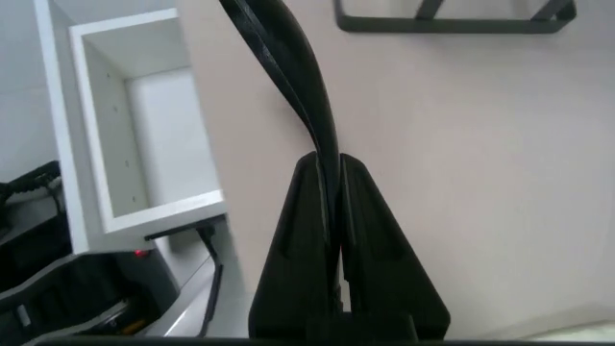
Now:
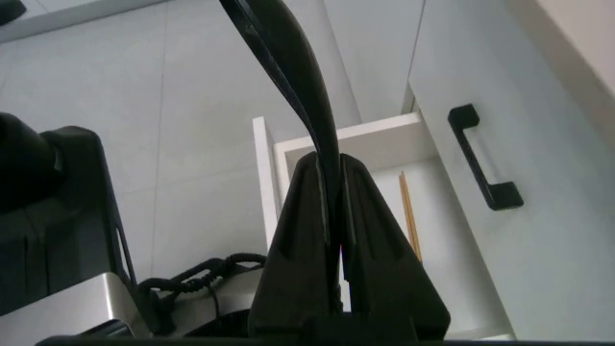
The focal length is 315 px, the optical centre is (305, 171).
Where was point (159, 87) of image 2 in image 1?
out of view
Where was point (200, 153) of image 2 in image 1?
[34, 55]
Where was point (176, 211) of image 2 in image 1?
[14, 122]
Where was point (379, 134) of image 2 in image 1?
[173, 19]
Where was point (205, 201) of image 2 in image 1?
[49, 109]
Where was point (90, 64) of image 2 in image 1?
out of view
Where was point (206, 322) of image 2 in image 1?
[49, 218]
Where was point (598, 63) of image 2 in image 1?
out of view
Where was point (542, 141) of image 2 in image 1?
out of view
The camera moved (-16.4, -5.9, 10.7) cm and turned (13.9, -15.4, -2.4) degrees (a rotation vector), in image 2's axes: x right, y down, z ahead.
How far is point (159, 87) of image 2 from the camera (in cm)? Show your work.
Match in image 1: out of view, so can't triangulate
Estimated depth ≈ 131.0 cm
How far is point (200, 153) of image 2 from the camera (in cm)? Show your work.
Match in image 1: (34, 55)
Lens distortion: small
Without the rotation = (34, 55) rotated by (-13.9, 15.4, 2.4) degrees = (168, 140)
Disparity in x = 168 − 200 = -32 px
Pixels from centre = 168 − 305 = -137 px
Depth = (focal length × move right − pixels from centre × move ahead) ÷ disparity = (315 × (-16.4) − (-137) × 10.7) ÷ (-32) = (-5166 − (-1465.9)) ÷ (-32) = -3700.1 ÷ (-32) = 115.6 cm
